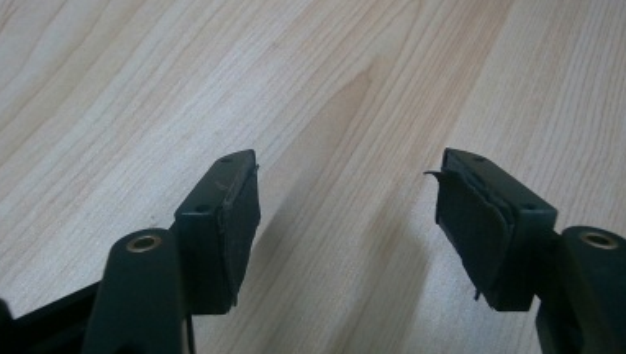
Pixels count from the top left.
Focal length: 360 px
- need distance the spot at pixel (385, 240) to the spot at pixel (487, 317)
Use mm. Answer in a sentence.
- distance from the spot at pixel (385, 240) to the spot at pixel (487, 317) is roughly 37 millimetres
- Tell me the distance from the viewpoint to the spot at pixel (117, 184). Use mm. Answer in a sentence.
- In camera coordinates, the spot at pixel (117, 184) has a depth of 116 millimetres.
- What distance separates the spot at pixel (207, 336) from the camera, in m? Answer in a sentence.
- In camera coordinates, the spot at pixel (207, 336) has a depth of 0.098 metres.
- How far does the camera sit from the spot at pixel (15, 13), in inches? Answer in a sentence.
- The camera sees the spot at pixel (15, 13) at a depth of 5.8 inches.
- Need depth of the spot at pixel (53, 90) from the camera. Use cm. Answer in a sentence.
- The spot at pixel (53, 90) is at a depth of 13.2 centimetres.
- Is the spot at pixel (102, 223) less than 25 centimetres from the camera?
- Yes
